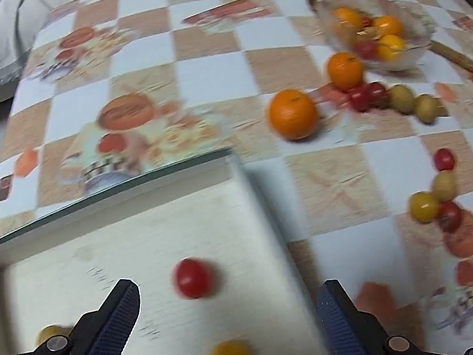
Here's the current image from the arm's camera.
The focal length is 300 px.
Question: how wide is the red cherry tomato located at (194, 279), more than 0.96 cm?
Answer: yes

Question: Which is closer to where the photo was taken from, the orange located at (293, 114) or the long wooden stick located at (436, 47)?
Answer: the orange

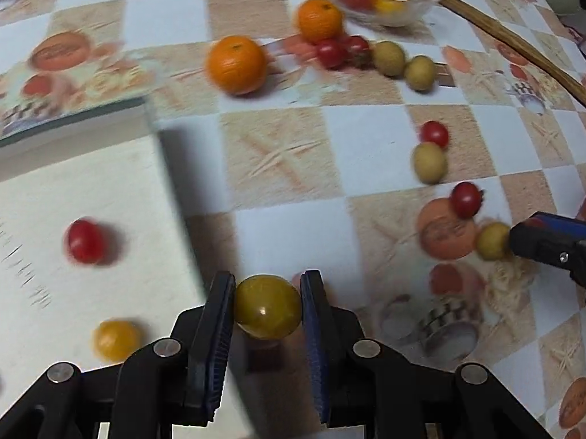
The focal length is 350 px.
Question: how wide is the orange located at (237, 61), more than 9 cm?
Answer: no

